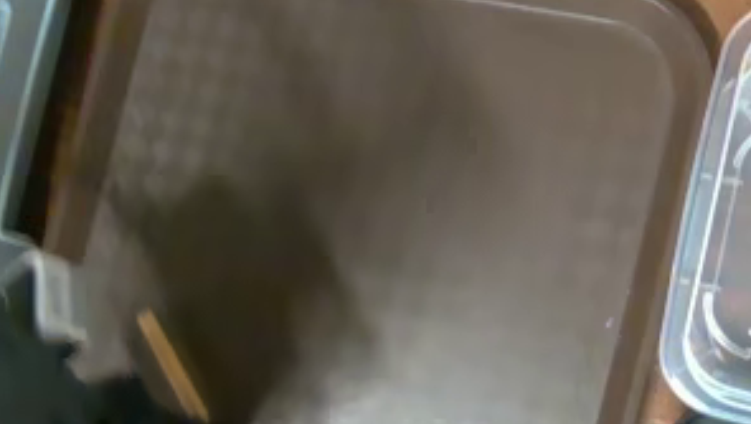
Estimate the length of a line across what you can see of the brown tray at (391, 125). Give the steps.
True size ≈ 31.1 cm
Edges: (49, 239), (650, 364)
Size in the image = √((650 − 49)² + (364 − 239)²) = 614 px
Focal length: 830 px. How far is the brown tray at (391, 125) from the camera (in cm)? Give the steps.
Distance = focal length × true size / size in the image = 830 × 31.1 / 614 = 42.0 cm
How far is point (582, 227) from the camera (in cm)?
36.8
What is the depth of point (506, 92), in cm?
38.3
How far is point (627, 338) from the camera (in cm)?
35.7
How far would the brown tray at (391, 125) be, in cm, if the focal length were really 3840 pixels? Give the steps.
Distance = focal length × true size / size in the image = 3840 × 31.1 / 614 = 194.5 cm
